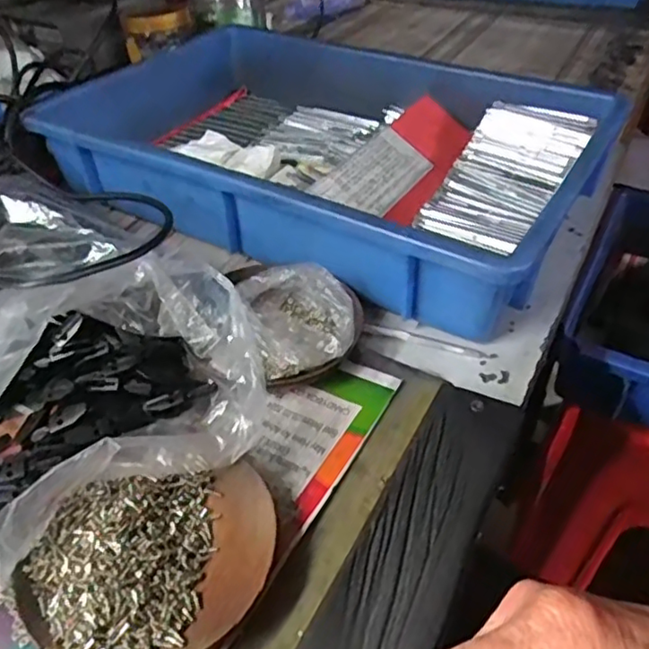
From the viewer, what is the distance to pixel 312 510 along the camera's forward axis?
31.6 centimetres

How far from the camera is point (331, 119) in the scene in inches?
26.02

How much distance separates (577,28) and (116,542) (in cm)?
95.9

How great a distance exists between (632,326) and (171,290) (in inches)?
16.17

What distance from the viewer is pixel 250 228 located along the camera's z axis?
45.8cm

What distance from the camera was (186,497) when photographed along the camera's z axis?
0.312 m

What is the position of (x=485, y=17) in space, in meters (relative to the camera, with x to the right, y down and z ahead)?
(0.249, -0.475, 0.967)

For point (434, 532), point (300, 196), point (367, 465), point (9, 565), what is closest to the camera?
point (9, 565)

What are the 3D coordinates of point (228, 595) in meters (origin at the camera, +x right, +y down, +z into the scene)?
(-0.042, 0.118, 0.273)

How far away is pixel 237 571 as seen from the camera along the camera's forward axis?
11.05 inches

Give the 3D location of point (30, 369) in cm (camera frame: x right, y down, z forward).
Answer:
(-17.3, 2.7, 36.7)

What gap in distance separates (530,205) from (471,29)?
580 millimetres

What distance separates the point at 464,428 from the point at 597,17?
0.868 metres

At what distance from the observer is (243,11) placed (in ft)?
2.325

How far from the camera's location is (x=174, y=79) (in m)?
0.671

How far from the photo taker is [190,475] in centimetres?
32.1

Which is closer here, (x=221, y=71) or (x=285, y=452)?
(x=285, y=452)

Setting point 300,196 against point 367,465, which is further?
point 300,196

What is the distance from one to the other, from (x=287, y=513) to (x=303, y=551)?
0.90 inches

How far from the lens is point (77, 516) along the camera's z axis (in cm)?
29.8

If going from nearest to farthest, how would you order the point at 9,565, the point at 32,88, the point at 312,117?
the point at 9,565
the point at 32,88
the point at 312,117

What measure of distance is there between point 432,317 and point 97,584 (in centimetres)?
25.7

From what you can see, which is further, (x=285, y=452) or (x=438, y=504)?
(x=285, y=452)
